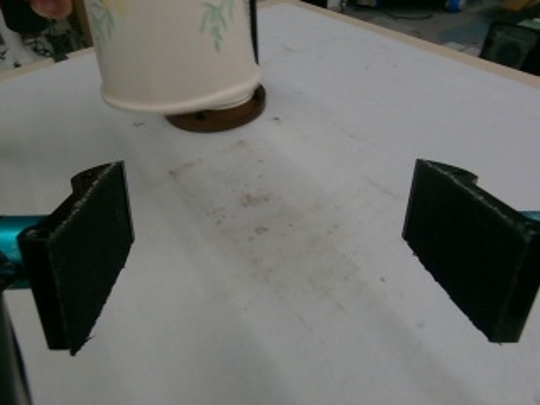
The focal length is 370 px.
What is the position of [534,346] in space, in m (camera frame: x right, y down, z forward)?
(0.133, 0.073, 0.196)

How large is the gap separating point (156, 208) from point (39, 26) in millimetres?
136

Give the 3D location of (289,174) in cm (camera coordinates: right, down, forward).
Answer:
(1.5, -2.2, 29.7)

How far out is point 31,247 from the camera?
6.5 cm

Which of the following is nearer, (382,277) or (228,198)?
(382,277)

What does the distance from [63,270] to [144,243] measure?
182mm

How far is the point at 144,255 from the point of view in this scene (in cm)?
23.8

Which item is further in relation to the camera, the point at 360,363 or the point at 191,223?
the point at 191,223

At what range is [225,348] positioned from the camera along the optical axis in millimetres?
193

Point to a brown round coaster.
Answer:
(216, 112)

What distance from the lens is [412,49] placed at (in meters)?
0.475

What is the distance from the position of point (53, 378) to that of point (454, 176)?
0.668 feet

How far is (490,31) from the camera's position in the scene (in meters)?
1.407

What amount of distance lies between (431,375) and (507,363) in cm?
3.9

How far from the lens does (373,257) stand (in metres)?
0.237

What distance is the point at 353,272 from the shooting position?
22.8 centimetres

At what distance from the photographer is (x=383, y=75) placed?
42.5 cm
